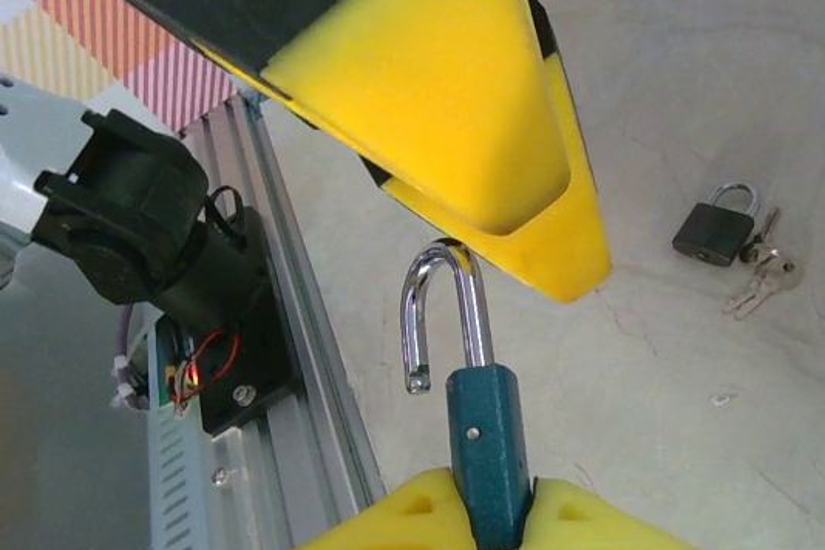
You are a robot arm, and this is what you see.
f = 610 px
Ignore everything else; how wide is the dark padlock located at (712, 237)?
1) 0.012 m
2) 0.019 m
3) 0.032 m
3
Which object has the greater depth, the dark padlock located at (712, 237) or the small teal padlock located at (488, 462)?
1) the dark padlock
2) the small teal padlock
1
